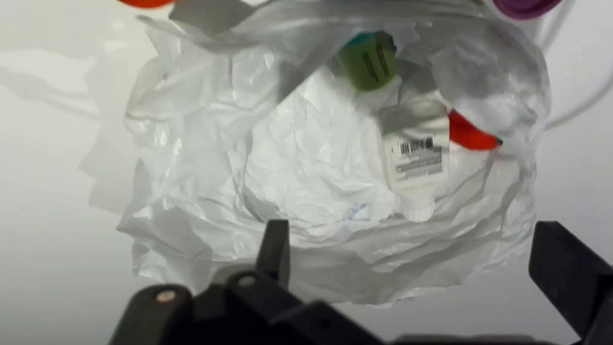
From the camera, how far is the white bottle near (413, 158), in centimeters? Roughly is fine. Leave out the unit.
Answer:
38
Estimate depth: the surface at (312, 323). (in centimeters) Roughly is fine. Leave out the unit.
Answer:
9
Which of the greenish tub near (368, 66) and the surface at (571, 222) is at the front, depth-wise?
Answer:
greenish tub near (368, 66)
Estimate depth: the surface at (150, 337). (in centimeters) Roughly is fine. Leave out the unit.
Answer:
9
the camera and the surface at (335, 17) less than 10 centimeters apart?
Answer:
nope
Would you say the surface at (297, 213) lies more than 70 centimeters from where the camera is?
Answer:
nope
